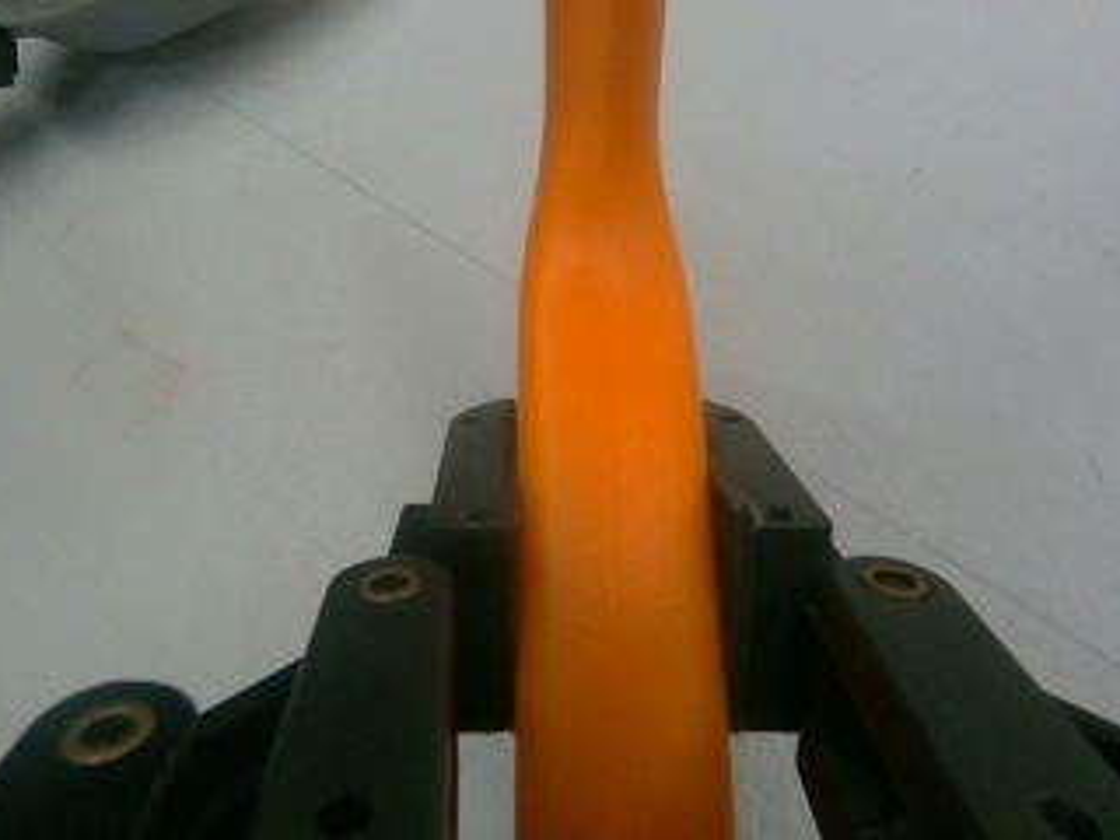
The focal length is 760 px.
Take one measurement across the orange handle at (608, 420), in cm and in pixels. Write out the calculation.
Real size ~ 2.1 cm
Edge pixels: (523, 423), (698, 417)
Size in the image = sqrt((698 - 523)**2 + (423 - 417)**2) = 175 px
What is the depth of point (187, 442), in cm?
23.4
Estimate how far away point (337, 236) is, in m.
0.258
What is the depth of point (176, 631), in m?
0.204
